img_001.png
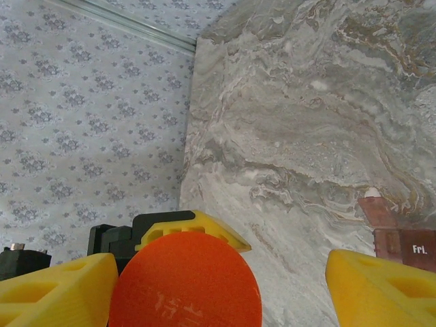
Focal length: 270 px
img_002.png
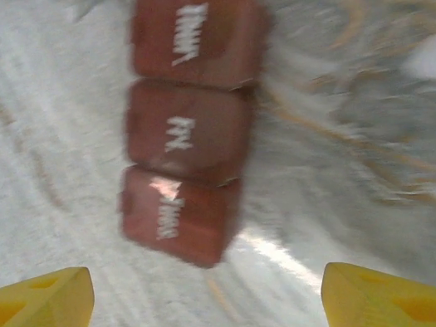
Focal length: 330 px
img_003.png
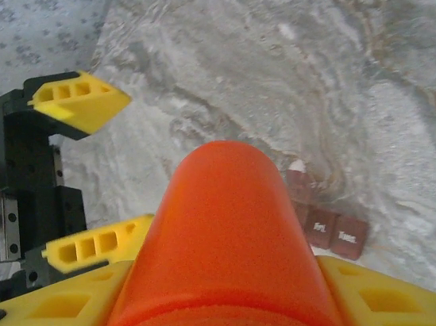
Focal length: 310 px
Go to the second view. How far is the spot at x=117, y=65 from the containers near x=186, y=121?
About 5.2 cm.
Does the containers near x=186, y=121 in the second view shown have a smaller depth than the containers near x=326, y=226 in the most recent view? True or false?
True.
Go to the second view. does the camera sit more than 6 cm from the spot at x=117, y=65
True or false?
True.
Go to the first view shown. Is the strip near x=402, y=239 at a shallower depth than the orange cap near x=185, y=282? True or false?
False.
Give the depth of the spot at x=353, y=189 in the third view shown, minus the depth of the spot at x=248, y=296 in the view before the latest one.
20.1 cm.
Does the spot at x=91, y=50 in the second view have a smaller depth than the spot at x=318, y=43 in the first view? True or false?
True.
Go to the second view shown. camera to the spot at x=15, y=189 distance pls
About 16.9 cm.
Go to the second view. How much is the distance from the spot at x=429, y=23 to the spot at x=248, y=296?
About 10.8 cm.
